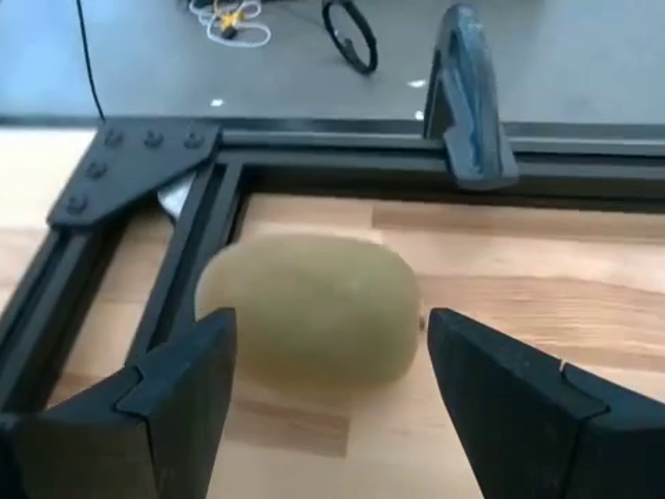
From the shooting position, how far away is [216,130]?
203mm

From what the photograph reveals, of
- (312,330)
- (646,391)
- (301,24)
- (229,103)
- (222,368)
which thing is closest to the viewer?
(222,368)

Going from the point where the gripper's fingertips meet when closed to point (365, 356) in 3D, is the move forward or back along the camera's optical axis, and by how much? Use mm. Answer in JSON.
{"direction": "forward", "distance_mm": 22}

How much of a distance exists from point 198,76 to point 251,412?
181.6cm

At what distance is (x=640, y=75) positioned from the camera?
1.607m

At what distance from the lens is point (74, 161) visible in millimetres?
228

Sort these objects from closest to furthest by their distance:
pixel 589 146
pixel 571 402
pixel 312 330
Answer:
1. pixel 571 402
2. pixel 312 330
3. pixel 589 146

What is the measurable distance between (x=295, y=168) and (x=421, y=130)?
6.5 cm

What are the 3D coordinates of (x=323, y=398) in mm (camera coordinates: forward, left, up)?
(152, 3, -51)

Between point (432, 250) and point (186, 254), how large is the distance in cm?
9.9

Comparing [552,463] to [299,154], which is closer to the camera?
[552,463]

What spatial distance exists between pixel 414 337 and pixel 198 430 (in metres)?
0.080

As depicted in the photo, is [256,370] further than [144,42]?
No

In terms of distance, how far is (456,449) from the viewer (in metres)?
0.142

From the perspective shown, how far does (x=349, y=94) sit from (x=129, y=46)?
3.415ft

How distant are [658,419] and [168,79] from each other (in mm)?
1940

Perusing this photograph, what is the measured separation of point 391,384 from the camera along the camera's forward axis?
155mm

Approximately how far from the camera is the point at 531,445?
71 mm

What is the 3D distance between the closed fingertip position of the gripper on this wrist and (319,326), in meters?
0.021

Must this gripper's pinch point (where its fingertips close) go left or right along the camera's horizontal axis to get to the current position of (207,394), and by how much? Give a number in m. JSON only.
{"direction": "left", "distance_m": 0.024}

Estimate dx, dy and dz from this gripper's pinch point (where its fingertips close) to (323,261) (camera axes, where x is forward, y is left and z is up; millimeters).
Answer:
(25, 4, 17)

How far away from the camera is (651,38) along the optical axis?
172.0 cm

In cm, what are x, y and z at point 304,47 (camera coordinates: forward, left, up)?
(179.8, 11.7, 81.0)

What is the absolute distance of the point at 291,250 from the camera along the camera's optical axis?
138 mm

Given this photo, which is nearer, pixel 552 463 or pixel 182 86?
pixel 552 463

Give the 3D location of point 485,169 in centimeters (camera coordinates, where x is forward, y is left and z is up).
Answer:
(17.6, -5.8, 3.0)

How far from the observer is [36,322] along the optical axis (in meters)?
0.152
